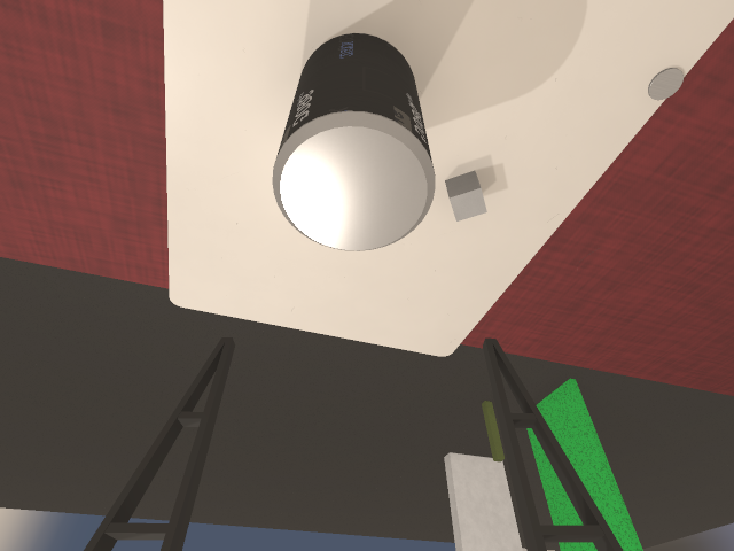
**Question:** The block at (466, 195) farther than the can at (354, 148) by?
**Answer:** approximately 0.121 m

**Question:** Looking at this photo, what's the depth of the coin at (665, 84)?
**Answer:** approximately 0.257 m

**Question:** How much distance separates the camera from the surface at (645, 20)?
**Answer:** approximately 0.234 m

